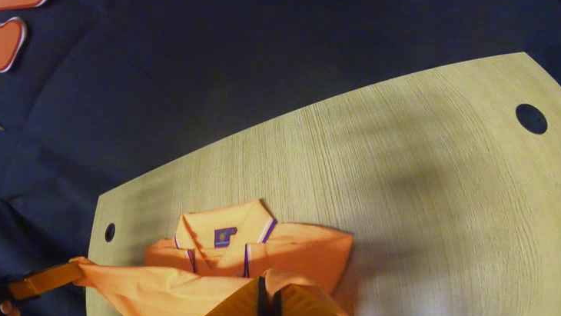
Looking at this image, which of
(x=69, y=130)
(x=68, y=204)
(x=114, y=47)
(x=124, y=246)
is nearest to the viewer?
(x=114, y=47)

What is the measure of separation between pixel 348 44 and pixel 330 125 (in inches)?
4.97

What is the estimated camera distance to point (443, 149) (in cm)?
23.5

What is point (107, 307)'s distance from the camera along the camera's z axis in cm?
32.0

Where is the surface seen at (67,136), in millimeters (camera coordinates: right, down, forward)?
(-383, -56, 321)

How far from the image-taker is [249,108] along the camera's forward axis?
1.157 feet

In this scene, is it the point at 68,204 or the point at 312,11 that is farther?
the point at 68,204

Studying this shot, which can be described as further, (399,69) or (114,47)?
(399,69)

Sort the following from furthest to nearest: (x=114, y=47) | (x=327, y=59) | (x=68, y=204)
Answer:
1. (x=68, y=204)
2. (x=327, y=59)
3. (x=114, y=47)

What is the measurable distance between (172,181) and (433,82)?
46.8cm

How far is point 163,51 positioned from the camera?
0.745 feet

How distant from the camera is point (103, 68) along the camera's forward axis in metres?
0.222

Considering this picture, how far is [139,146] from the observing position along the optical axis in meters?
0.400

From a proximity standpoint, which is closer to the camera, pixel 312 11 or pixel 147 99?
pixel 312 11

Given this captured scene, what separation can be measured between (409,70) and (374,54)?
0.070 m

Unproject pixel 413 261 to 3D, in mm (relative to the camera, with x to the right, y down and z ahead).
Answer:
(130, 108, 191)

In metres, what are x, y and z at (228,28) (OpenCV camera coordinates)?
(-0.050, -0.152, 0.218)

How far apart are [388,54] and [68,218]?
89.2 cm

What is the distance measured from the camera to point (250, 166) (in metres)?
0.355

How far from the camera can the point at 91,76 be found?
0.742ft

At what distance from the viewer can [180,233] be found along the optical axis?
0.330 meters

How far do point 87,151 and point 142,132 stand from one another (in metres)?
0.155

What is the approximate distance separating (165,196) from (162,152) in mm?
95
